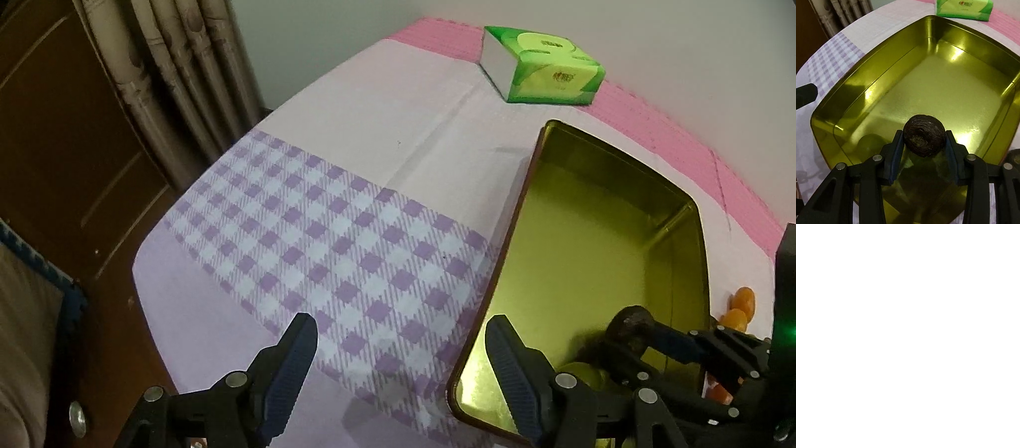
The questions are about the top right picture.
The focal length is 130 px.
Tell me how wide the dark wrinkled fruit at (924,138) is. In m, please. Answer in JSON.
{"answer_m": 0.036}
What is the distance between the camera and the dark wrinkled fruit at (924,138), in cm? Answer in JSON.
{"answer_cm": 10.2}
